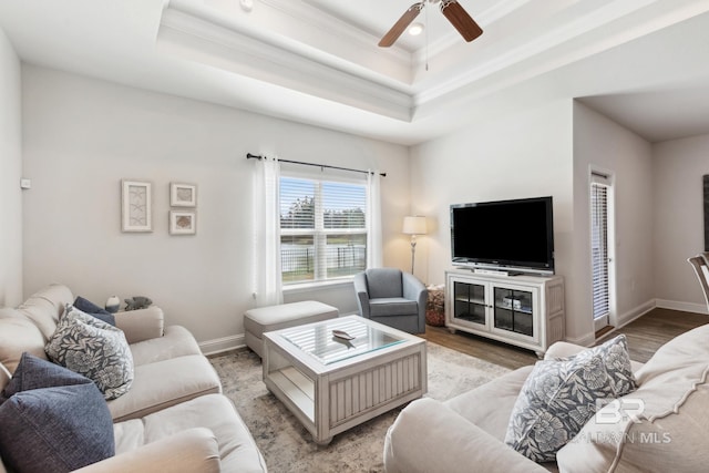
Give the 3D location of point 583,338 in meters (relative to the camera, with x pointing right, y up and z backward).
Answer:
(2.47, -1.10, -3.42)

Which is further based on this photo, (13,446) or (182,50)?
(182,50)

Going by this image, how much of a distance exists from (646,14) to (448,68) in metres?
1.47

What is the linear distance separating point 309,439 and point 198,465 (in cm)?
114

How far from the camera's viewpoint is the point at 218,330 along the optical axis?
11.3 ft

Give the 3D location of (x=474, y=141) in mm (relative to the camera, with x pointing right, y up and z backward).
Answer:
(1592, 1262, -4199)

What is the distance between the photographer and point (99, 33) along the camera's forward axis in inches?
87.8

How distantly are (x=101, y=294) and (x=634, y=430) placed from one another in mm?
3608

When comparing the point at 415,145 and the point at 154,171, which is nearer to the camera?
the point at 154,171

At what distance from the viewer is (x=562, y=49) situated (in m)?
2.62

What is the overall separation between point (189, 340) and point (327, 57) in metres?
2.70

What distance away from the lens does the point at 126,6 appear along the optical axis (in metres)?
1.98

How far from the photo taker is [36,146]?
2.61 meters

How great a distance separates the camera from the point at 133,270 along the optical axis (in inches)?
118

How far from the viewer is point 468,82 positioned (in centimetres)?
332

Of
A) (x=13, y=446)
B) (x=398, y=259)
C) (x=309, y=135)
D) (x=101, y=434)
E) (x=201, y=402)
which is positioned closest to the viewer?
(x=13, y=446)

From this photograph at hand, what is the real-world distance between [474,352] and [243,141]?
3418mm

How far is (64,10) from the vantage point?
200cm

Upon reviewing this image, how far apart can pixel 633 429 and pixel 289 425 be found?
1.92 metres

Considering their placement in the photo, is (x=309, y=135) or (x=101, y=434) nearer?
(x=101, y=434)

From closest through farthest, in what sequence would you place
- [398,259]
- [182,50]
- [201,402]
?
[201,402] → [182,50] → [398,259]

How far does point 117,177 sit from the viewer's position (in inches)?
115

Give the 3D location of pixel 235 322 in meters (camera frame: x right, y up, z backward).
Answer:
(-1.33, -0.97, -3.54)
